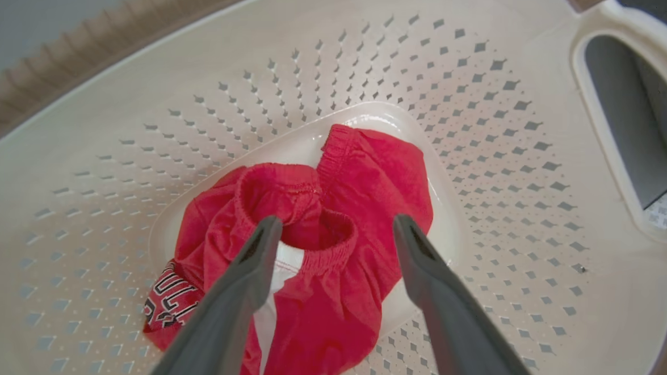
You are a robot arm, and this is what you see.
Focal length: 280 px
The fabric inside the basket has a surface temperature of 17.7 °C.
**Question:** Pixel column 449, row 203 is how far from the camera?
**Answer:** 0.241m

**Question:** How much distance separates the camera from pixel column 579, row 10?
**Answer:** 0.107m

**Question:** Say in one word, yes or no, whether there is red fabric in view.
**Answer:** Yes

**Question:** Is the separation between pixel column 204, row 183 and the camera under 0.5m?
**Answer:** yep

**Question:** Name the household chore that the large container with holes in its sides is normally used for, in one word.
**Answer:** Laundry

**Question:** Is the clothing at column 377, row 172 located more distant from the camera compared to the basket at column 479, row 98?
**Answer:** yep

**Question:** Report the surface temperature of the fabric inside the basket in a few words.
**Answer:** 17.7 °C

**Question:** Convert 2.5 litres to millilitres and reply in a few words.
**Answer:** 2500 millilitres

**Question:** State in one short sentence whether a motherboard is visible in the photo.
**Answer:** No, there is no motherboard in the photo.

